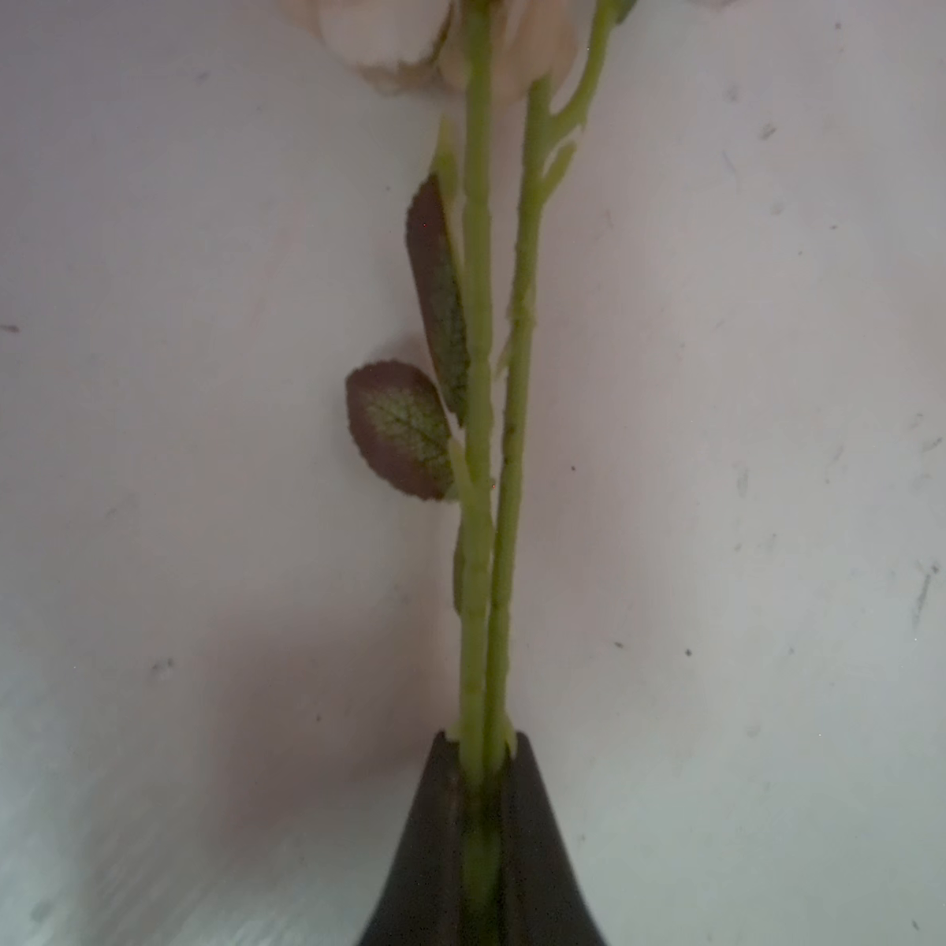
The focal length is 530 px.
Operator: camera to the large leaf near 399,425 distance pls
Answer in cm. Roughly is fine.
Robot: 9 cm
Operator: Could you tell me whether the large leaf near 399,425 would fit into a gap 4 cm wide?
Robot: yes
